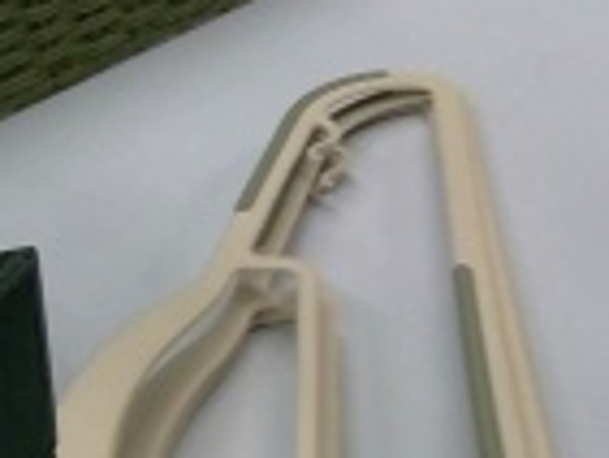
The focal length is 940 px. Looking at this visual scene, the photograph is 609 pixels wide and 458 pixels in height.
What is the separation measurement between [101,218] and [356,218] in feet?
0.338

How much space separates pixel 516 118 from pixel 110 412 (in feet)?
0.716

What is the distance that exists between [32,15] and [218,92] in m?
0.093

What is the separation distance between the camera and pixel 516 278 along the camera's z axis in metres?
0.318

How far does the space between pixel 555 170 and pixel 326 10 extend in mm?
191

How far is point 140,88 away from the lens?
46.1 cm

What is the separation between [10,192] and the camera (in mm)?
404

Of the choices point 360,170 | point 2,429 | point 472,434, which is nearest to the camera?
point 2,429

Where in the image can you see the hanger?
(157,382)

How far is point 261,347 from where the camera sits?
0.310 metres

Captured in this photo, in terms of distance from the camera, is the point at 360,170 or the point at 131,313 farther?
the point at 360,170

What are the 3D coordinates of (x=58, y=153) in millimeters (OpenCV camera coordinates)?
(-109, -34, 425)

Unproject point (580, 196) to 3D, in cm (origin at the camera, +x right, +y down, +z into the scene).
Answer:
(10.4, -1.2, 34.9)

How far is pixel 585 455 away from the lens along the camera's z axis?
25.7cm

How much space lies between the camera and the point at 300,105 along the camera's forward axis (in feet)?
1.314

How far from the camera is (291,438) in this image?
0.277 m

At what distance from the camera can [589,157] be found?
36.8 cm

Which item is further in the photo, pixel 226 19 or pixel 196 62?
pixel 226 19
